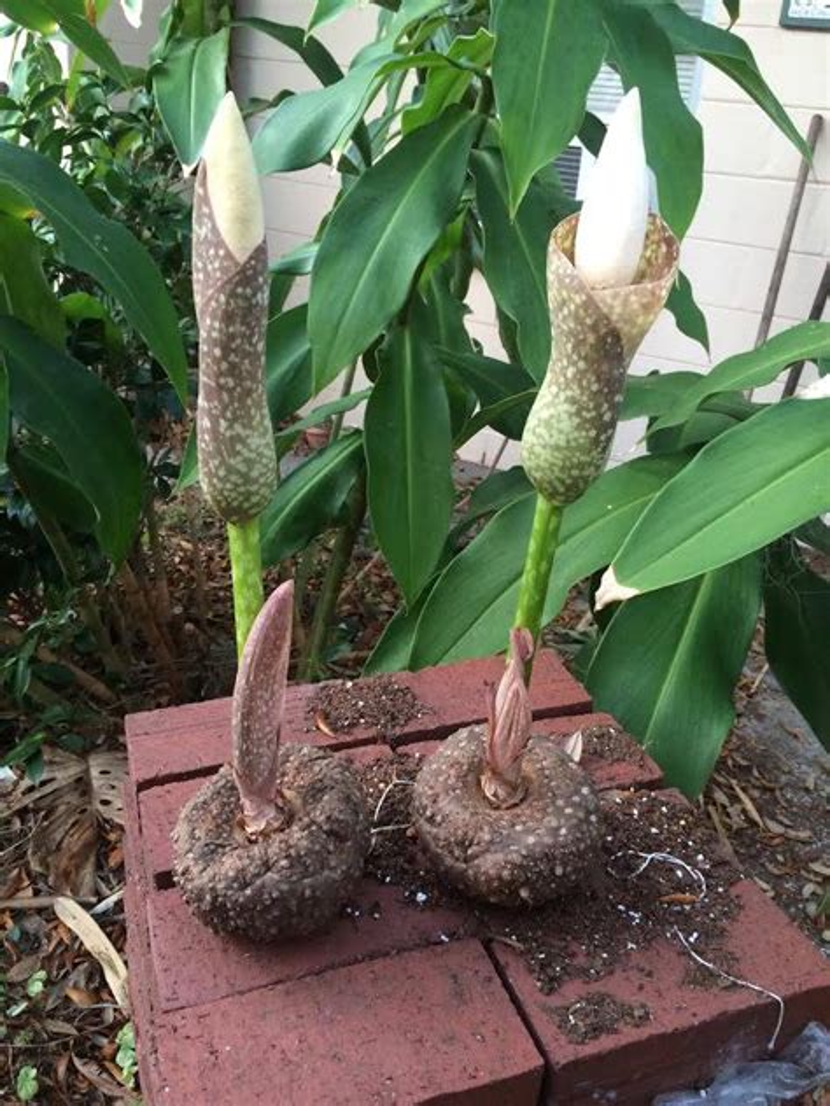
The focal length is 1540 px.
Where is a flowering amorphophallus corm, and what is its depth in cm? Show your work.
Position in the image: (235, 350)
Opposite edges: (225, 98), (240, 650)
Apparent span = √((240 − 225)² + (650 − 98)²) = 552 px
True span ≈ 18.8 cm
Distance from the camera = focal length × true span ÷ apparent span = 1540 × 18.8 ÷ 552 = 52.4 cm
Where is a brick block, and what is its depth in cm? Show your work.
Position in the image: (435, 688)
Opposite edges: (130, 751), (575, 681)
Apparent span = √((575 − 130)² + (751 − 681)²) = 450 px
True span ≈ 21.0 cm
Distance from the camera = focal length × true span ÷ apparent span = 1540 × 21.0 ÷ 450 = 71.9 cm
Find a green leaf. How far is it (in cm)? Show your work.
Position in the image: (382, 240)
Opposite edges: (316, 387), (456, 107)
Apparent span = √((456 − 316)² + (387 − 107)²) = 313 px
True span ≈ 16.1 cm
Distance from the camera = focal length × true span ÷ apparent span = 1540 × 16.1 ÷ 313 = 79.2 cm
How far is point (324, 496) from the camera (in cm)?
96.8
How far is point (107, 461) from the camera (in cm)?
81.6
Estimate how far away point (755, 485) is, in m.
0.66
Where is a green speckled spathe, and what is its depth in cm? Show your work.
Position in the image: (589, 363)
Opposite edges: (550, 499), (652, 216)
Apparent span = √((652 − 550)² + (499 − 216)²) = 301 px
True span ≈ 10.4 cm
Distance from the camera = focal length × true span ÷ apparent span = 1540 × 10.4 ÷ 301 = 53.2 cm
